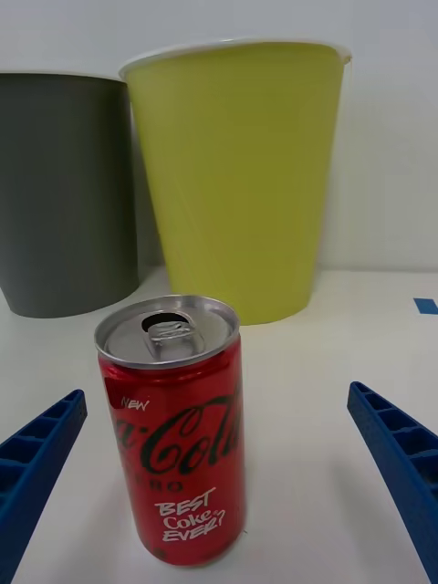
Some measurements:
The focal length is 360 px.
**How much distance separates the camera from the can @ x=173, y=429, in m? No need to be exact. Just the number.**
0.12

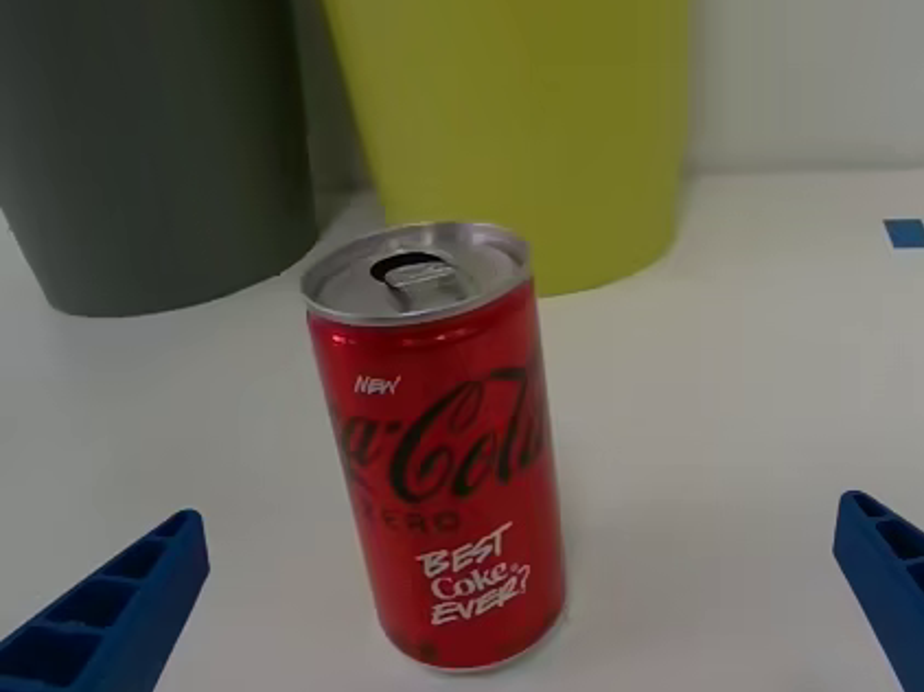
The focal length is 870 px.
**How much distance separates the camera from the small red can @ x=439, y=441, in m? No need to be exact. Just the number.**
0.18

